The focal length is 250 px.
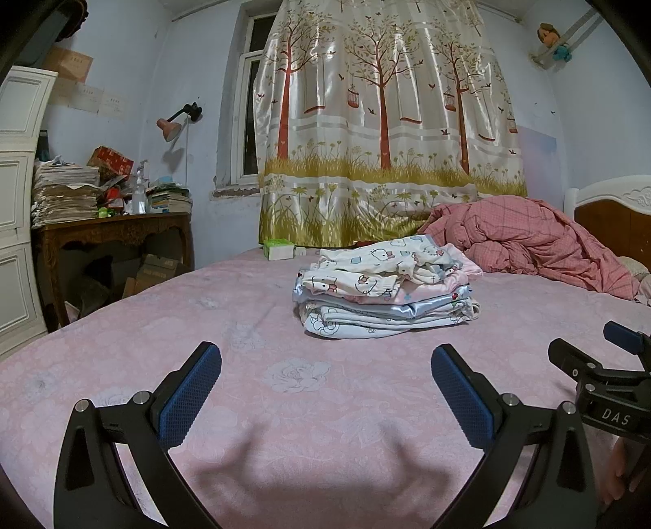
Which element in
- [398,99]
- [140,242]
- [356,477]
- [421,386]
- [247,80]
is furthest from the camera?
[247,80]

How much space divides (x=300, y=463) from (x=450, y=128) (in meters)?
1.317

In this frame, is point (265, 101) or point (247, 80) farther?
point (247, 80)

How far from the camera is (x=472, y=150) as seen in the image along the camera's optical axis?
3.405 ft

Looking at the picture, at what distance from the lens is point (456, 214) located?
2.853 ft

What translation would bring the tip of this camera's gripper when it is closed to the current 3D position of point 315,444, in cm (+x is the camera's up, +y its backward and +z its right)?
(-10.2, -3.3, -0.7)

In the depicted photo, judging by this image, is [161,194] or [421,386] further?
[161,194]

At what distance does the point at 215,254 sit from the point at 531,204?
1635 mm

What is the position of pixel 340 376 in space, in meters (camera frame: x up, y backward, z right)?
(-0.116, -0.259, 0.017)

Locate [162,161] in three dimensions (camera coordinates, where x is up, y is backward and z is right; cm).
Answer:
(70.1, -123.7, -103.0)

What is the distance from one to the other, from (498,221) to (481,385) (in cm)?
98.2

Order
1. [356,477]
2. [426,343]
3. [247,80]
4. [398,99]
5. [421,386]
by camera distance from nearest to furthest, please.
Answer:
[356,477], [421,386], [426,343], [398,99], [247,80]

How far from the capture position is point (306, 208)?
3.567 ft

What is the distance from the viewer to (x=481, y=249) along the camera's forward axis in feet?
2.621

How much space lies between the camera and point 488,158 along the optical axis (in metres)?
1.028

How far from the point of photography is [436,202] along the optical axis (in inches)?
42.48

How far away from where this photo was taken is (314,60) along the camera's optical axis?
2.993ft

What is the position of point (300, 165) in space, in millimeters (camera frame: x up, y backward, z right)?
(478, -1055, -111)

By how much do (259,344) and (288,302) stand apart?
17.0cm

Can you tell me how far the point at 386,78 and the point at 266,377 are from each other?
144.8 centimetres

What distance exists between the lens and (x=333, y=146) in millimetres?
1017

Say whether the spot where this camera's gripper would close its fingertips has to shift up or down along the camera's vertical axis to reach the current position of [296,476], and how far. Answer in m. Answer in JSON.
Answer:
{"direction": "down", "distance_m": 0.109}

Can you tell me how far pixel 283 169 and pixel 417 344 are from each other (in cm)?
97.7

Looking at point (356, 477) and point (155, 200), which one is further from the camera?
point (155, 200)

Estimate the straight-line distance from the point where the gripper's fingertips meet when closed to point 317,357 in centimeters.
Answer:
18.4

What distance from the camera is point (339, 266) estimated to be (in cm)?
36.7

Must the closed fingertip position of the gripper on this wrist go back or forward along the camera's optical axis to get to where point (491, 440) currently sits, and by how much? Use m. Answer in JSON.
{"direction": "back", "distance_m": 0.081}
